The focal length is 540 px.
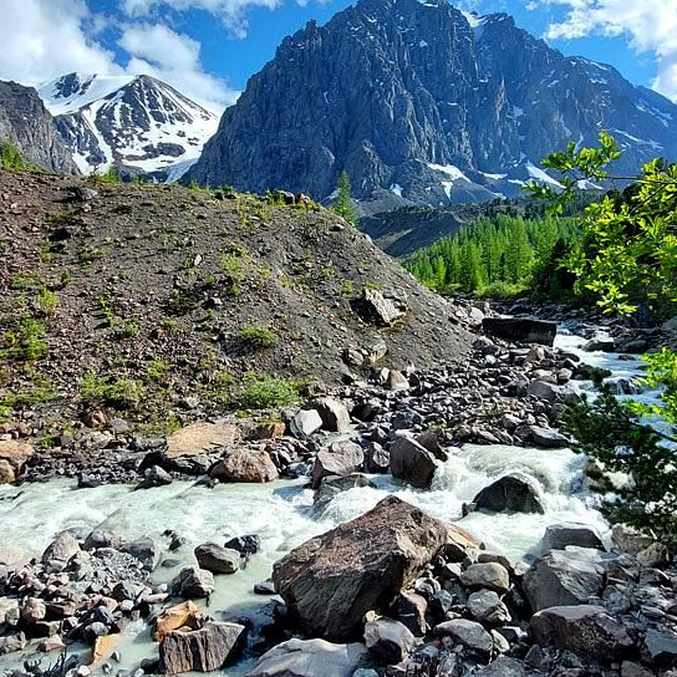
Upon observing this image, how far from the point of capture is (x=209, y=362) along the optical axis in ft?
76.7

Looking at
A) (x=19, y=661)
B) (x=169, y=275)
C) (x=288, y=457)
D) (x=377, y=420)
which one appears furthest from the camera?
(x=169, y=275)

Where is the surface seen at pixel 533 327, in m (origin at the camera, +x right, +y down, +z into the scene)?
(13.98, -0.87, 38.77)

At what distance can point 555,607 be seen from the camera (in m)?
8.62

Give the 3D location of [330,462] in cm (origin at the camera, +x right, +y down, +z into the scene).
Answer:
(-25, 371, 1688)

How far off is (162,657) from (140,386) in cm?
1420

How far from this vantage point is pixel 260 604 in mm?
10362

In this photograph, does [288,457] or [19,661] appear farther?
[288,457]

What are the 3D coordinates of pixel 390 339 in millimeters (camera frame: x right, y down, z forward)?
(2776, -53, 29143)

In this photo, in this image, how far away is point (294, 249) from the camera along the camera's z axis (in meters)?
32.6

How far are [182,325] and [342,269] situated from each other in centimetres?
1111

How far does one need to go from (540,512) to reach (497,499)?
1075 mm

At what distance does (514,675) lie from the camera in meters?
7.40

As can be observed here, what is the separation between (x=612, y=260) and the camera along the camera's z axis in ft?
17.5

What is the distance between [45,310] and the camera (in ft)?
78.7

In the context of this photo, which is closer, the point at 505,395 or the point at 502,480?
the point at 502,480

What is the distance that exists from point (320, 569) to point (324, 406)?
38.5ft

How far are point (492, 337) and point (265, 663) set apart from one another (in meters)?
32.2

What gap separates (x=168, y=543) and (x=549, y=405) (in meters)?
16.0

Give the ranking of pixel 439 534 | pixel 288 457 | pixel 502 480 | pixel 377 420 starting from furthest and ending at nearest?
pixel 377 420, pixel 288 457, pixel 502 480, pixel 439 534

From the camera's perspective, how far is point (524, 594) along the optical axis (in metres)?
9.80

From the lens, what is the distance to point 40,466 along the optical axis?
676 inches

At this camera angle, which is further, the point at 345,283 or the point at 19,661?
the point at 345,283
